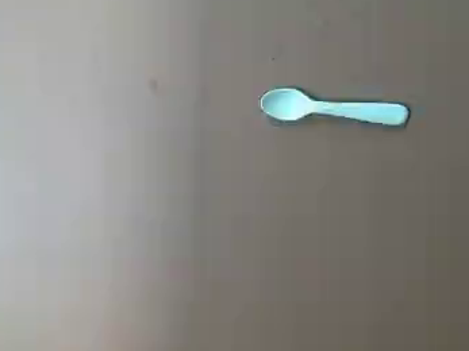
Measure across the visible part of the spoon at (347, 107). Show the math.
True size ≈ 15.8 cm
Endpoints: (261, 103), (407, 110)
Apparent size = √((407 − 261)² + (110 − 103)²) = 146 px
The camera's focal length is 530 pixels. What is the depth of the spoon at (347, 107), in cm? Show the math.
Depth = focal length × true size / apparent size = 530 × 15.8 / 146 = 57.4 cm
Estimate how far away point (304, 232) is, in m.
0.608
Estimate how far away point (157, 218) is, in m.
0.608
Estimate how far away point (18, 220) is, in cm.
61.4
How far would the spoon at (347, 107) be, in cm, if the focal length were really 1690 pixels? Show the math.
Depth = focal length × true size / apparent size = 1690 × 15.8 / 146 = 182.9 cm
